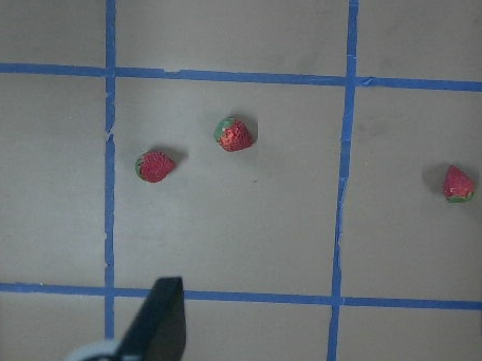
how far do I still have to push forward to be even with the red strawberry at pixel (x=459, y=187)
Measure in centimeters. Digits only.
32.2
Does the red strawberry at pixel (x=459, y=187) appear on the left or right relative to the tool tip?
right
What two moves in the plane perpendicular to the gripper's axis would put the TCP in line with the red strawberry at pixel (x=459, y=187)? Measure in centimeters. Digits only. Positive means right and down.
(14.9, 5.3)
